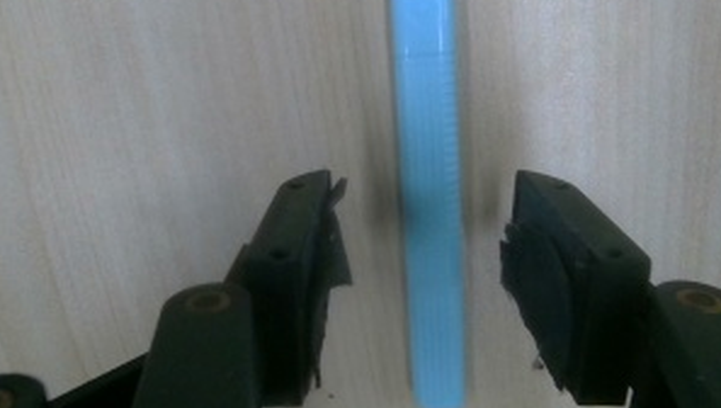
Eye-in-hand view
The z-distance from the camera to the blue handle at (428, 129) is 12 centimetres.
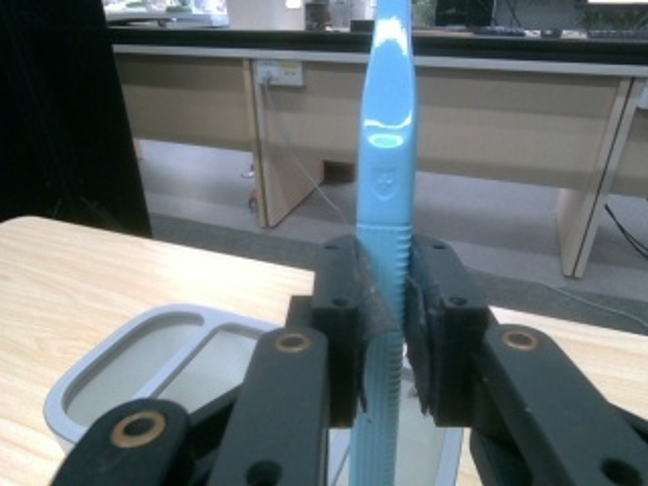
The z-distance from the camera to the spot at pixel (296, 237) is 165 centimetres.
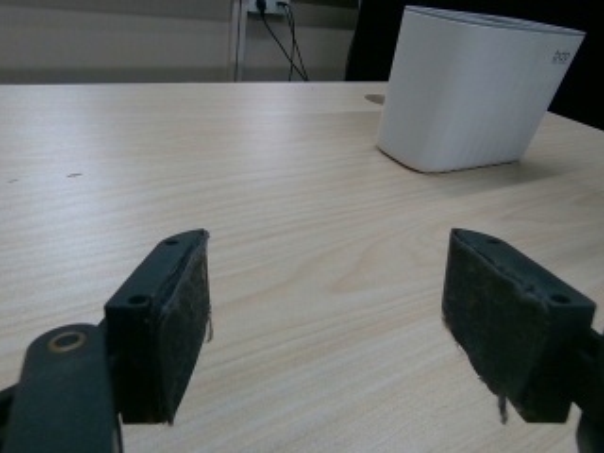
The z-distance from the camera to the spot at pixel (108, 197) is 25 centimetres.
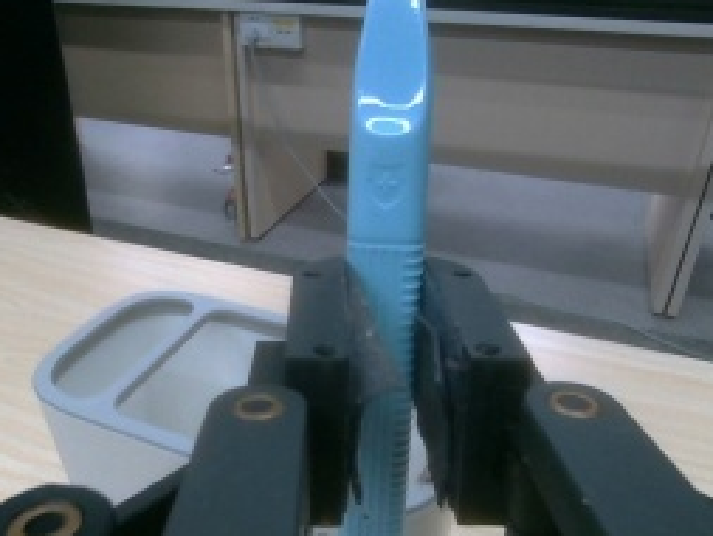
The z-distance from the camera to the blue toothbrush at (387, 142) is 7 centimetres.
